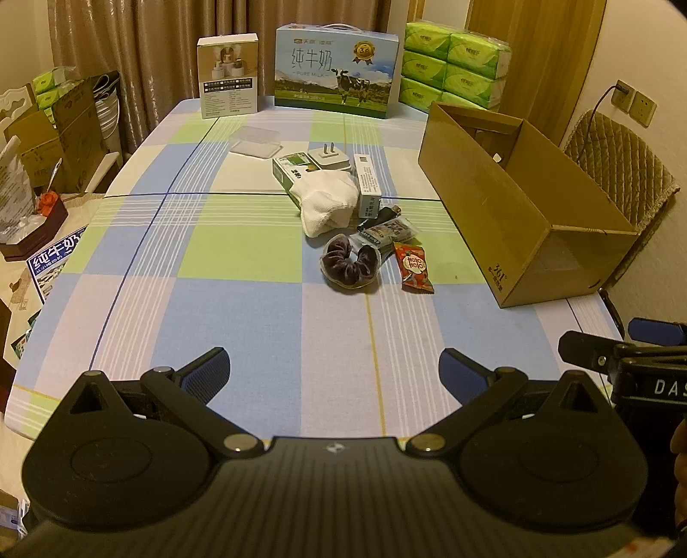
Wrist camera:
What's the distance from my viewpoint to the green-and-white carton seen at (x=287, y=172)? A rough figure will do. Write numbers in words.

forty-four centimetres

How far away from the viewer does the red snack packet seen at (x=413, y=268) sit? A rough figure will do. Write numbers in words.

thirty-five centimetres

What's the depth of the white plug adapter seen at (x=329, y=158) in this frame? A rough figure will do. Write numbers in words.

forty-eight centimetres

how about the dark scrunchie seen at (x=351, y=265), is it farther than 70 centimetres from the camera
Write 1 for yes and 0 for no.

0

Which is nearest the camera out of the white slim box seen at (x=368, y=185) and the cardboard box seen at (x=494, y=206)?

the cardboard box

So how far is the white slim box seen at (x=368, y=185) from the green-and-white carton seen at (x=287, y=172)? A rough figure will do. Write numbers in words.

twelve centimetres

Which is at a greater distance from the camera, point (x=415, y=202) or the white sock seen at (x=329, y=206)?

point (x=415, y=202)

